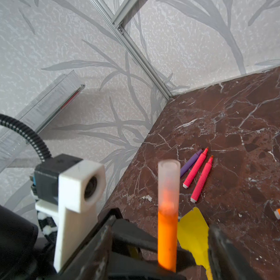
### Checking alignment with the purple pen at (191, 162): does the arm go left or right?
right

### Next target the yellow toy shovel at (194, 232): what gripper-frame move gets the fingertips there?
7.7 centimeters to the right, 21.1 centimeters down, 14.4 centimeters forward

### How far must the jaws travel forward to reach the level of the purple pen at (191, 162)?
30.7 centimeters

